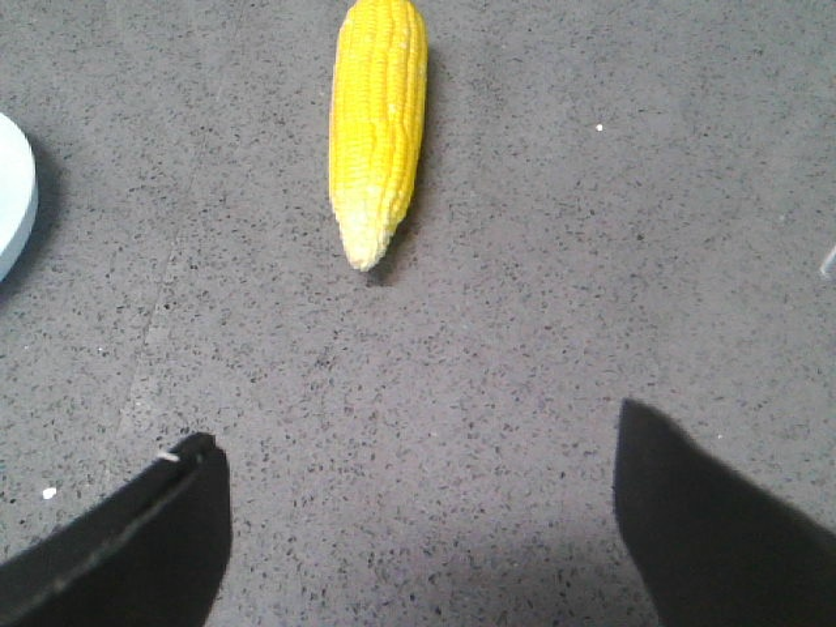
the corn in-plane fingertip correction (millimeters; count right and down as positive): [-23, -40]
forward fingertip travel left to the corn (millimeters): 226
